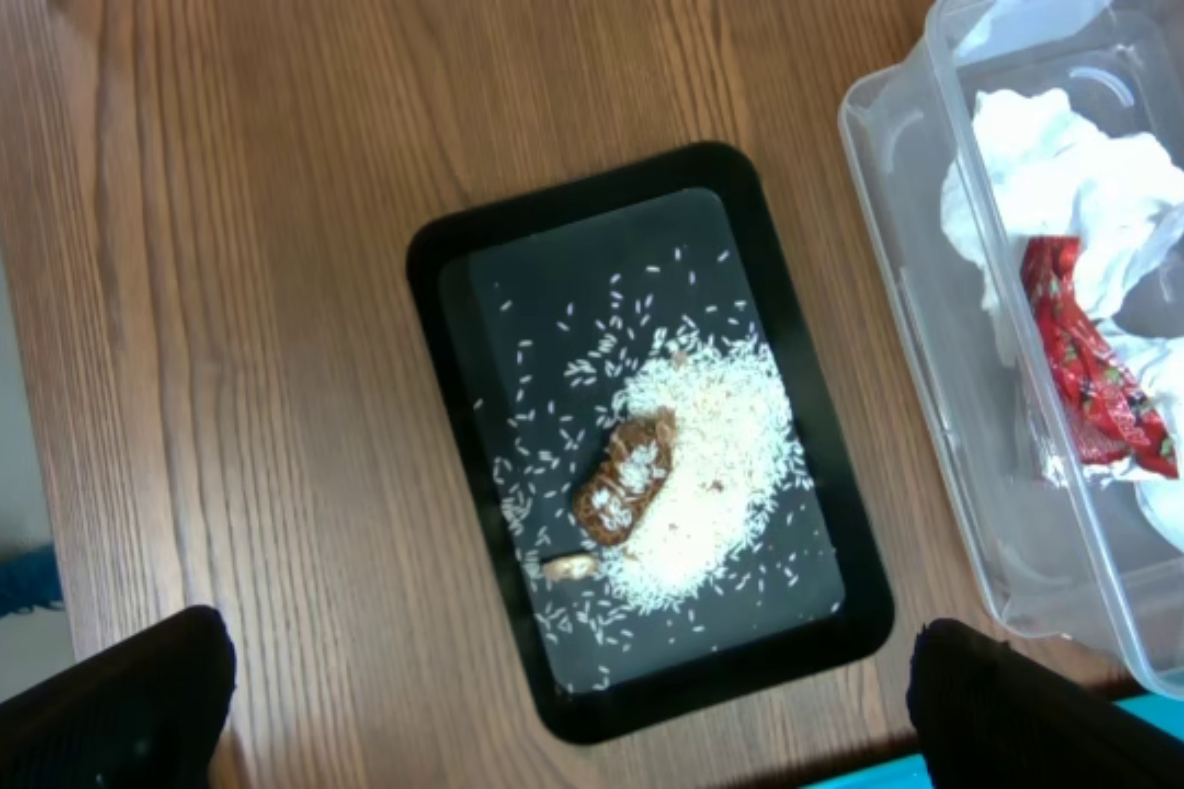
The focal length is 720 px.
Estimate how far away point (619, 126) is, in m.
0.40
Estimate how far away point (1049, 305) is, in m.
0.37
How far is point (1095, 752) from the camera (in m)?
0.06
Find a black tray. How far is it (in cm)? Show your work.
Position in the image: (516, 259)
Edge pixels: (572, 184), (727, 698)
Size in pixels = sqrt((727 - 572)^2 + (698 - 184)^2) = 537 px
Physical size: about 28.7 cm
Depth = focal length * physical size / size in pixels = 720 * 28.7 / 537 = 38.5 cm
